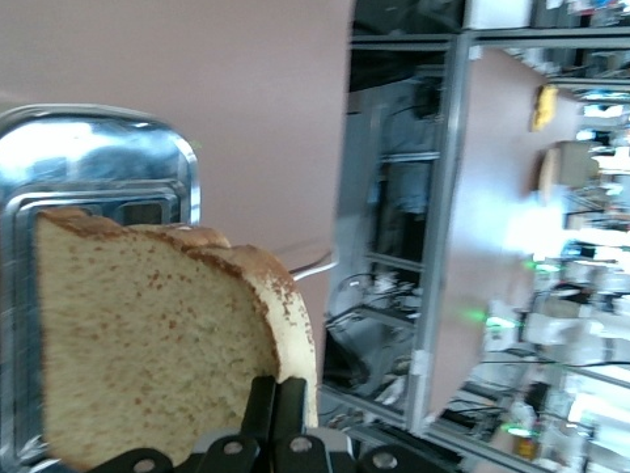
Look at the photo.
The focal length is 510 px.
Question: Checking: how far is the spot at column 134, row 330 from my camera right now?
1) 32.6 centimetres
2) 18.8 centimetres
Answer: 2) 18.8 centimetres

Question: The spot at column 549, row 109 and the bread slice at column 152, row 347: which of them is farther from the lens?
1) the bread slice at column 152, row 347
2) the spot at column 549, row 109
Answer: 2) the spot at column 549, row 109

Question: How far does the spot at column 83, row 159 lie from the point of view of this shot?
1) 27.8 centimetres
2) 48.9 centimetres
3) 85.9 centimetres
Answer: 1) 27.8 centimetres

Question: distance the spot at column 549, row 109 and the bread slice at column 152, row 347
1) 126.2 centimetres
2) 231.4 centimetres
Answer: 2) 231.4 centimetres

